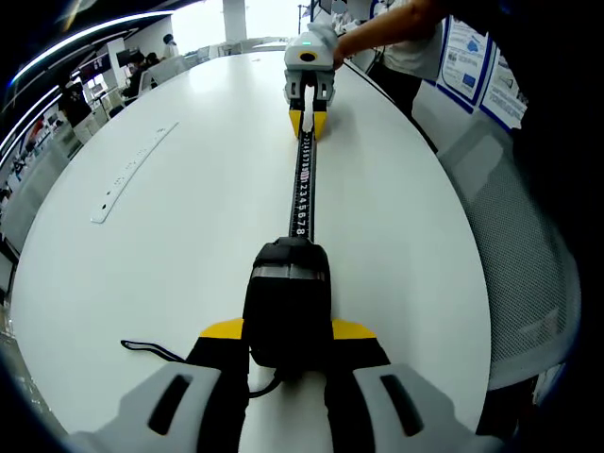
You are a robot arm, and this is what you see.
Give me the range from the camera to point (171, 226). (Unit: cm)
approximately 20.8cm
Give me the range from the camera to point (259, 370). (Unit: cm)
approximately 13.3cm
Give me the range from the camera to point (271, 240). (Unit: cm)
approximately 20.2cm
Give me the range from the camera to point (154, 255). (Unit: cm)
approximately 18.5cm
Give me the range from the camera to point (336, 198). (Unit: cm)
approximately 23.6cm
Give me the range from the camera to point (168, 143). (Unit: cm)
approximately 31.3cm
